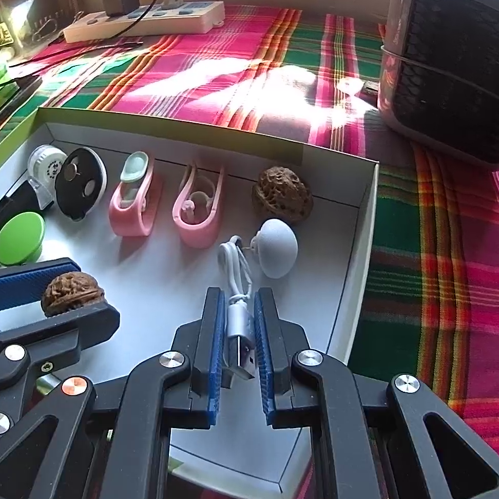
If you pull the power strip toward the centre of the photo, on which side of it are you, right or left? right
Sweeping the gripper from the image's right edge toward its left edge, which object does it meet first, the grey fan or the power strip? the grey fan
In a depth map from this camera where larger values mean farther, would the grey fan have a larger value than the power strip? no
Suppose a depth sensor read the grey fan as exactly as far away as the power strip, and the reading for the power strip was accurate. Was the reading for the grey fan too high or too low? too high
